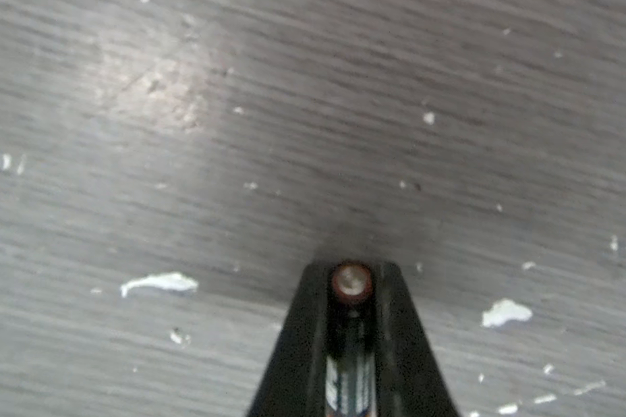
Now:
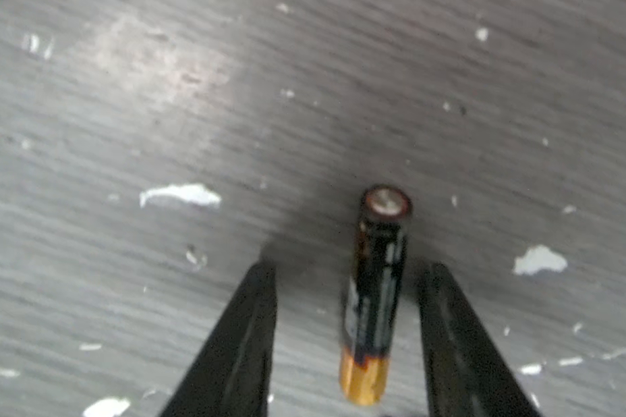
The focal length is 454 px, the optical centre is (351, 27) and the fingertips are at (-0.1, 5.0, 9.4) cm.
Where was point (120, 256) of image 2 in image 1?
[108, 343]
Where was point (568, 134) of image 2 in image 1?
[521, 199]
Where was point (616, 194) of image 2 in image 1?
[571, 248]
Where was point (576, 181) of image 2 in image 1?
[532, 239]
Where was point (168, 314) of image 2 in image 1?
[160, 389]
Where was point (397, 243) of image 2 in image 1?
[367, 319]
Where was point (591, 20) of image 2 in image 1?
[531, 97]
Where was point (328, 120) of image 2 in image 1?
[291, 206]
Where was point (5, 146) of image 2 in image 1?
out of view
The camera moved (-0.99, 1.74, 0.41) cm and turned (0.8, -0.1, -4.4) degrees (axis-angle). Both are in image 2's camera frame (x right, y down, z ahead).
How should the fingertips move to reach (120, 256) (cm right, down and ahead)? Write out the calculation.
Same point in image 1: (108, 343)
Lens distortion: small
Corrected for the turn = (108, 343) rotated by (-0.8, 0.1, 4.4) degrees = (83, 332)
Parallax in y = 332 - 256 = 76 px
Pixels from centre = 332 - 27 = 305 px
Depth = (focal length * move down - pixels from centre * move ahead) / parallax = (454 * 1.74 - 305 * 0.41) / 76 = (789.96 - 125.05) / 76 = 664.91 / 76 = 8.7 cm
Right of the camera ~ -4.4 cm
Down from the camera ~ 4.1 cm
From the fingertips = (right, down, depth) - fingertips = (-4.4, 4.1, 8.7) - (-0.1, 5.0, 9.4) = (-4.3, -0.9, -0.7) cm
Is that point where the fingertips would close? maybe
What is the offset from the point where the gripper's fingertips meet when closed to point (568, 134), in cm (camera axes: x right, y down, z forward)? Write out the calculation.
Same point in image 1: (521, 199)
Lens distortion: small
Corrected for the turn = (521, 199) rotated by (-0.8, 0.1, 4.4) degrees = (509, 219)
Parallax in y = 219 - 134 = 85 px
Pixels from centre = 219 - 27 = 192 px
Depth = (focal length * move down - pixels from centre * move ahead) / parallax = (454 * 1.74 - 192 * 0.41) / 85 = (789.96 - 78.72) / 85 = 711.24 / 85 = 8.4 cm
Right of the camera = (x - centre x) * depth / focal length = (568 - 351) * 8.4 / 454 = 4.0 cm
Down from the camera = (y - centre y) * depth / focal length = (134 - 27) * 8.4 / 454 = 2.0 cm
From the fingertips = (right, down, depth) - fingertips = (4.0, 2.0, 8.4) - (-0.1, 5.0, 9.4) = (4.1, -3.0, -1.0) cm
Is that point where the fingertips would close? no
